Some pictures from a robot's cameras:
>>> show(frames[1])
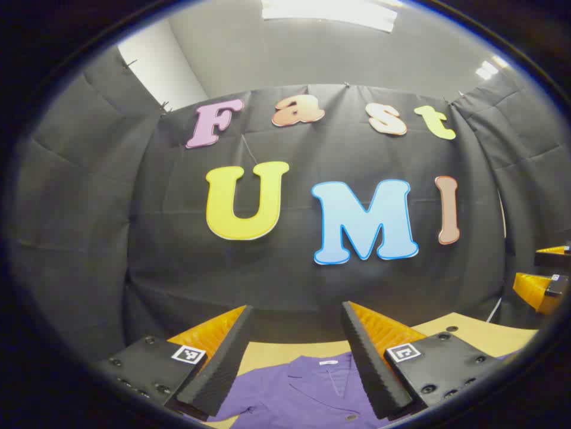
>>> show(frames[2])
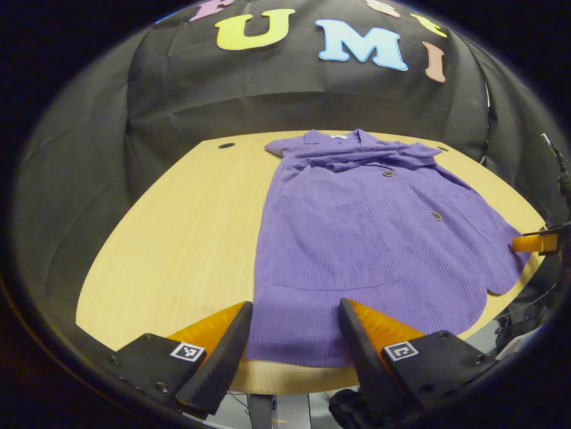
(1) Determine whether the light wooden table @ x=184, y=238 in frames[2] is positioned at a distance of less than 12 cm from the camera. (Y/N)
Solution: N.
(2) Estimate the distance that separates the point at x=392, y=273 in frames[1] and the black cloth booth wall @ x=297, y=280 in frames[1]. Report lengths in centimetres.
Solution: Close to 38.1 cm.
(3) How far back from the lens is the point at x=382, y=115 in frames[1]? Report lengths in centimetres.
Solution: Its depth is about 78.0 cm.
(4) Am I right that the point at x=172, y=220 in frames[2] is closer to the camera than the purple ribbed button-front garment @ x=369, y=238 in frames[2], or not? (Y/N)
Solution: N.
